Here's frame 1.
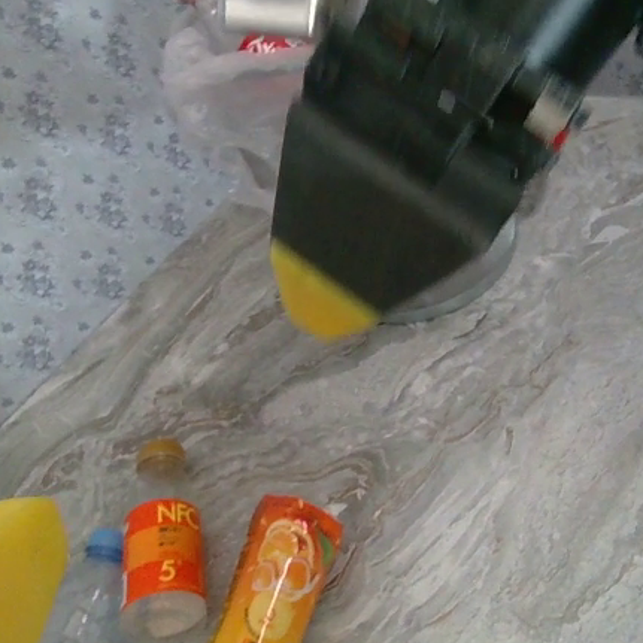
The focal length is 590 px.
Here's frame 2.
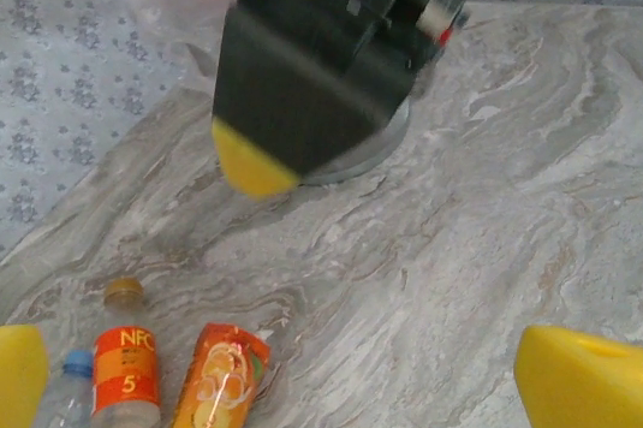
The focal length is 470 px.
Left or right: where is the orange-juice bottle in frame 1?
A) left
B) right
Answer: A) left
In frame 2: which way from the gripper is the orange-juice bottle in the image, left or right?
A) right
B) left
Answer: B) left
